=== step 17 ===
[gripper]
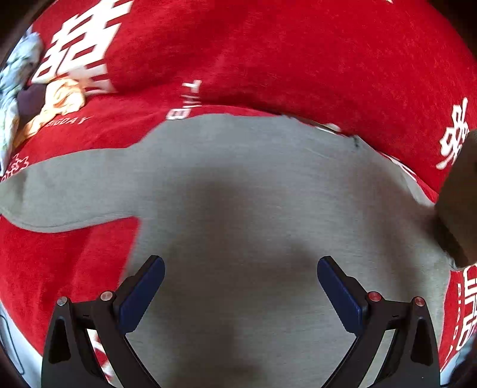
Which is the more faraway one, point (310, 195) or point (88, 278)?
point (310, 195)
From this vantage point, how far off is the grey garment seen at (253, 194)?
6.5 inches
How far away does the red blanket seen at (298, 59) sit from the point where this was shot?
7.5 inches
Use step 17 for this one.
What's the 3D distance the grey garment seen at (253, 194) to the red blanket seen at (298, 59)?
8.2 inches
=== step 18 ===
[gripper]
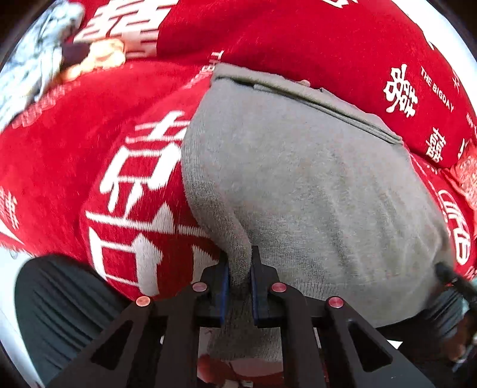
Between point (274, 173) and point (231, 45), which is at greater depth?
point (231, 45)
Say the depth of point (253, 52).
14.1 inches
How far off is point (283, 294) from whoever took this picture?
2.7 inches
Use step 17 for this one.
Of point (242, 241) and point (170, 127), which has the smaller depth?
point (242, 241)
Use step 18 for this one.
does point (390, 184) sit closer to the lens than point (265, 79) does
yes
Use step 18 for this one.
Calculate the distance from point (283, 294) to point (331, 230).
3.3 inches
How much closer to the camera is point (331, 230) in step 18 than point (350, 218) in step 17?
1.2 inches
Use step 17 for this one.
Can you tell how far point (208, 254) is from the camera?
5.3 inches
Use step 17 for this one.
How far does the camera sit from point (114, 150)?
7.9 inches
